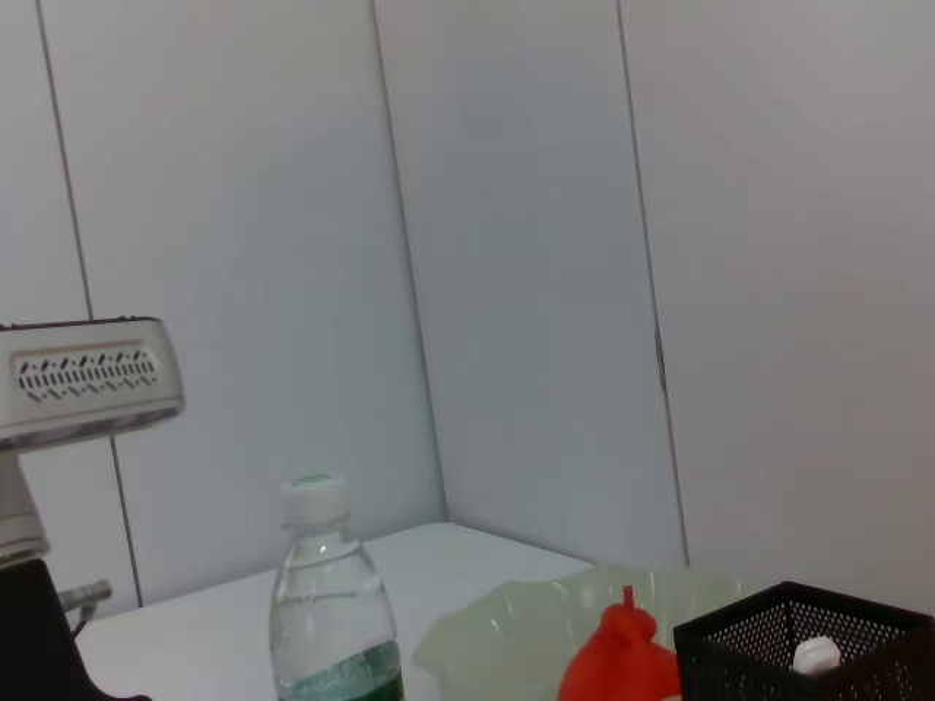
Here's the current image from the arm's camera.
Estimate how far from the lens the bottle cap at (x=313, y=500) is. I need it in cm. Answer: About 41.0 centimetres.
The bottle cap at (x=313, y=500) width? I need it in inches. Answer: About 1.2 inches.
